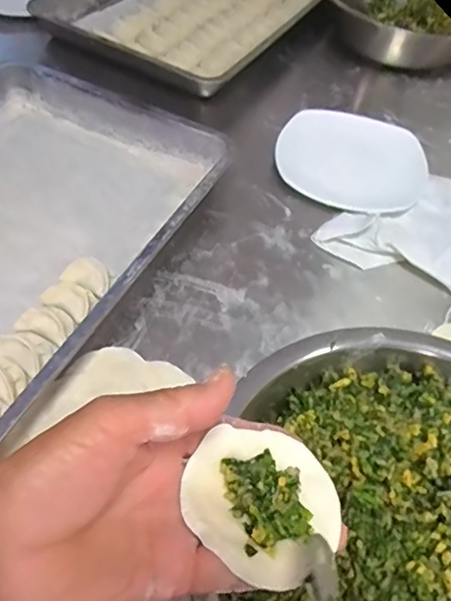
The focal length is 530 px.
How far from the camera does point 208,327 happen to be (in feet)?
1.645

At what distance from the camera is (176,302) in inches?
20.33

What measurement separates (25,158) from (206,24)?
389mm

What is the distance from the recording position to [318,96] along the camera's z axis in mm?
766

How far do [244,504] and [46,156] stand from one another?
528mm

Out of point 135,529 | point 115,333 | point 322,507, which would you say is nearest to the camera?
point 135,529

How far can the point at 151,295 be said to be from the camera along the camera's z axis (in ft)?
1.703

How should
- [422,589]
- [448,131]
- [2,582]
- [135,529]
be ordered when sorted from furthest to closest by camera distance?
[448,131], [422,589], [135,529], [2,582]

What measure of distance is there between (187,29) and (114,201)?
0.363m

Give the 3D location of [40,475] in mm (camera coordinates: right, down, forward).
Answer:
(-69, 65, 195)

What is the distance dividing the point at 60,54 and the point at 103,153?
323mm

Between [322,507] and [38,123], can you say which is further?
[38,123]

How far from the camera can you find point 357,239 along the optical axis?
0.573 m

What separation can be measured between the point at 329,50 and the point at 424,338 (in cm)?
62.1

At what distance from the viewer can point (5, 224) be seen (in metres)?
0.562

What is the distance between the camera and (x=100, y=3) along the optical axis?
0.860 meters

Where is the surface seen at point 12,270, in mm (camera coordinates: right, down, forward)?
(-213, -30, 520)

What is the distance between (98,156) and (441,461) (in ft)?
1.654

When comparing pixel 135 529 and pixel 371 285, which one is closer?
pixel 135 529

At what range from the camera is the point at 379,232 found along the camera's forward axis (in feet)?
1.886

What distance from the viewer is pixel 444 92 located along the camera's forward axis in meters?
0.809

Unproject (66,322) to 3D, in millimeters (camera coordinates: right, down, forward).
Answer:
(-141, 19, 463)

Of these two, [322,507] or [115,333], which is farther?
[115,333]
